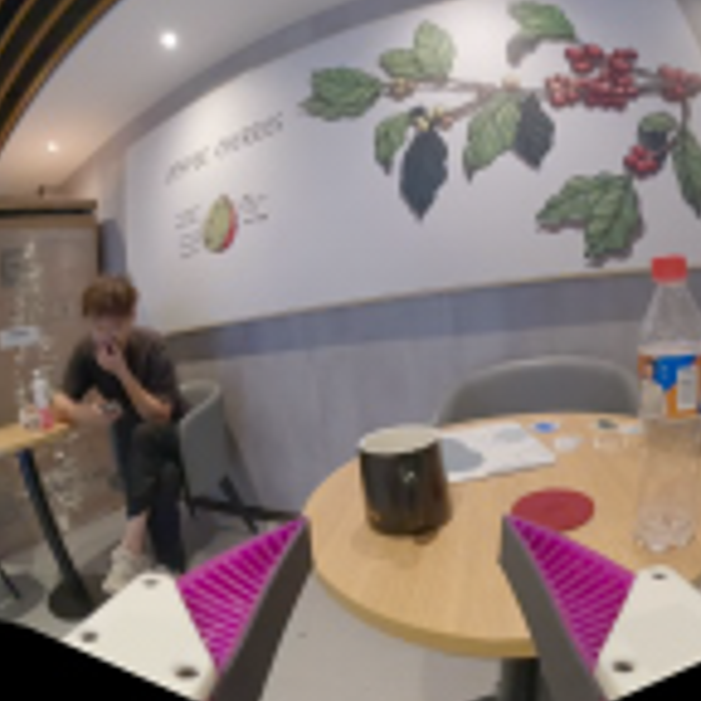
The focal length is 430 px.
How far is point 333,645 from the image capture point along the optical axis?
119.4cm

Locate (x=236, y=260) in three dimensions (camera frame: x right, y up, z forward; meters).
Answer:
(-0.530, 0.410, 1.876)

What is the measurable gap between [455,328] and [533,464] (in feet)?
3.493

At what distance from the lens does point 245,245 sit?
184.0 cm

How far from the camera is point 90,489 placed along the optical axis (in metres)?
2.359

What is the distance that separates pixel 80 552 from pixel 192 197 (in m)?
2.108

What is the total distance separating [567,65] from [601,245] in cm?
69.3

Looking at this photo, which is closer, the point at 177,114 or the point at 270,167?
the point at 270,167

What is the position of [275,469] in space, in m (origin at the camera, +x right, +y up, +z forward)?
(-0.393, -0.597, 2.085)

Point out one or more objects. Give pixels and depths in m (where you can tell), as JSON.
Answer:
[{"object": "dark cup", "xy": [401, 484], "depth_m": 0.409}, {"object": "seated person", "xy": [129, 396]}, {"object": "round wooden table", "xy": [406, 562], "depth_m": 0.371}, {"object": "clear plastic water bottle", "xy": [674, 348]}]

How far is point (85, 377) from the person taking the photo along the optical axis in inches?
61.07

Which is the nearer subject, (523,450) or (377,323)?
(523,450)

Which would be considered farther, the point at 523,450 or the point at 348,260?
the point at 348,260

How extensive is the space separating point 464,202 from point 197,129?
56.25 inches

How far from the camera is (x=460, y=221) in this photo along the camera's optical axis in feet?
4.652

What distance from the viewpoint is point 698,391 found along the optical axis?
0.762 ft

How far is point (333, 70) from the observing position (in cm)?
150.0

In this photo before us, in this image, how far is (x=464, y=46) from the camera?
126.0 centimetres
